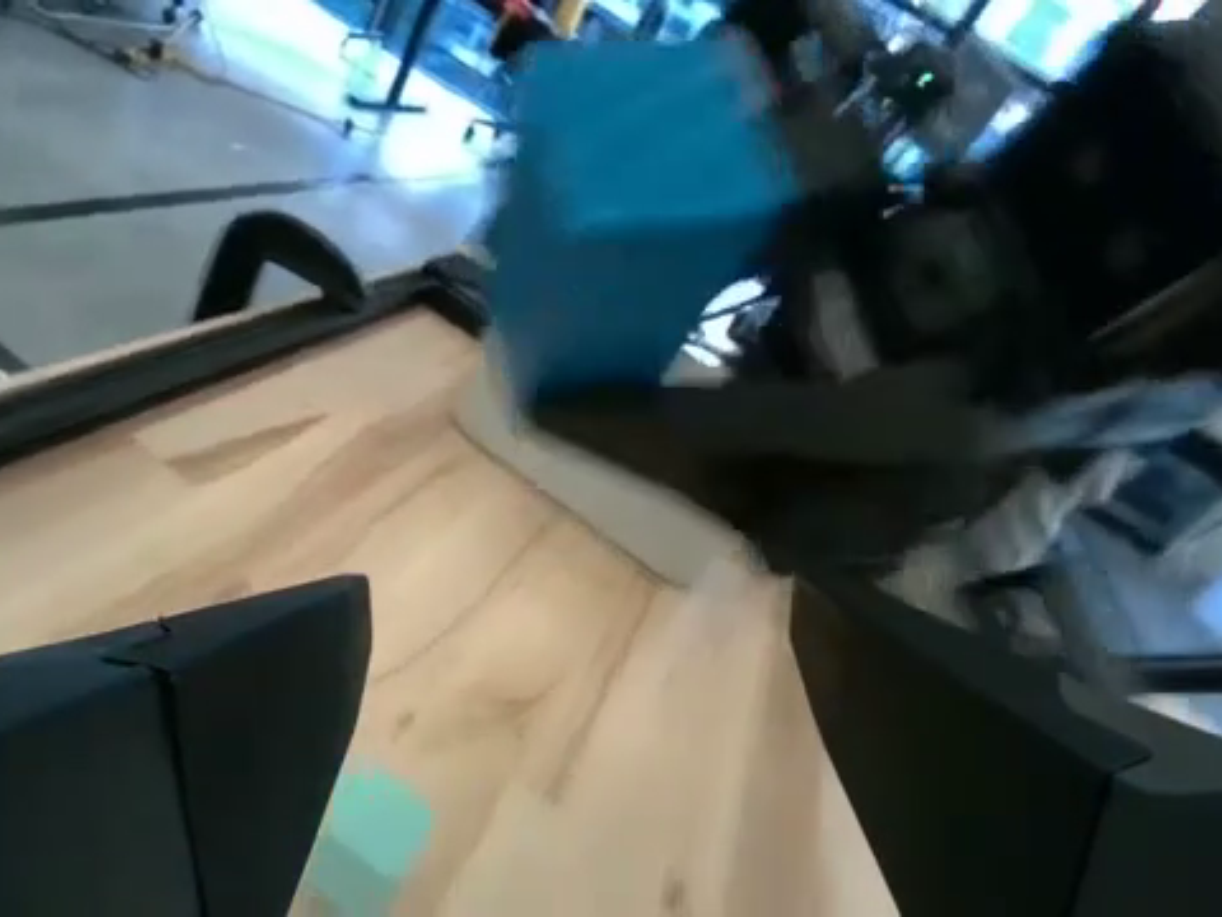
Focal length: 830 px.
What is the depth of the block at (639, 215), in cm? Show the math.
Real size ≈ 3.9 cm
Opposite edges: (493, 223), (786, 208)
Size in pixels = sqrt((786 - 493)^2 + (223 - 208)^2) = 293 px
Distance from the camera = focal length * real size / size in pixels = 830 * 3.9 / 293 = 11.0 cm
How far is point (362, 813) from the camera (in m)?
0.241
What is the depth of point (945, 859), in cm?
7.5
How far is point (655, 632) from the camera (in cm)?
43.2
